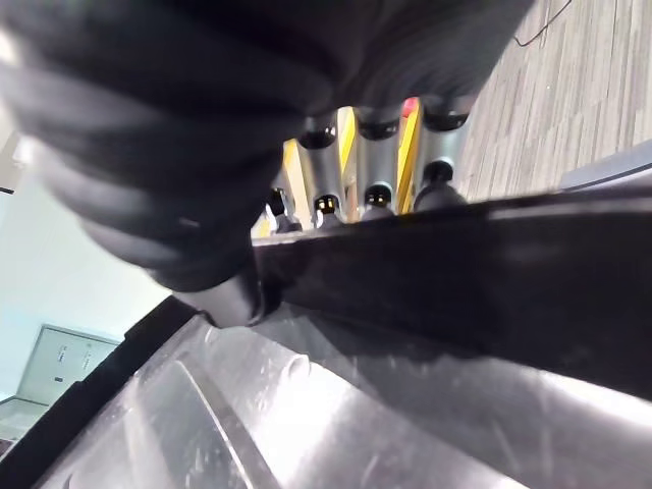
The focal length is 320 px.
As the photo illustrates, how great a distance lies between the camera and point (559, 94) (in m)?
1.119

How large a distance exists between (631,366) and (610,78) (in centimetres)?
128.3

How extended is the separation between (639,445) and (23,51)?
0.665 feet

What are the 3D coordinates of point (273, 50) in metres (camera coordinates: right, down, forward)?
(-0.008, -0.044, 0.068)

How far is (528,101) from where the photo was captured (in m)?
1.267

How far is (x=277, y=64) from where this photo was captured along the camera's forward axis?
0.076 metres

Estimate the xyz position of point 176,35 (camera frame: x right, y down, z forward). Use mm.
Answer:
(-35, -59, 85)

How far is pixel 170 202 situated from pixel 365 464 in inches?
4.91

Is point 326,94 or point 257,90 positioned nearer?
point 257,90

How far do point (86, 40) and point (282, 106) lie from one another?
5.6 centimetres

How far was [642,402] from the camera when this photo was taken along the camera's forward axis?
0.092 metres

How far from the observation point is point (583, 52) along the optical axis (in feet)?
3.550

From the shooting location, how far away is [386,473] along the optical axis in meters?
0.124

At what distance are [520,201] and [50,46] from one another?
148 millimetres

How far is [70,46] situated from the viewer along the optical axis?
0.089 metres

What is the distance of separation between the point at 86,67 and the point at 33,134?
2.8 centimetres

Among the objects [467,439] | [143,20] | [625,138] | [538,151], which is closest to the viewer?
[143,20]

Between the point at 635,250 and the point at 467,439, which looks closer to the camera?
the point at 635,250

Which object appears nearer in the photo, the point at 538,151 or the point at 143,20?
the point at 143,20

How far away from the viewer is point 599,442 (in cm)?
9.1

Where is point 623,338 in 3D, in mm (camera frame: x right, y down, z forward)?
(94, 24, 97)

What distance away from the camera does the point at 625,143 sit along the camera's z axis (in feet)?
2.737

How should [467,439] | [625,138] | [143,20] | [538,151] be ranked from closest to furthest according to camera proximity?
[143,20]
[467,439]
[625,138]
[538,151]
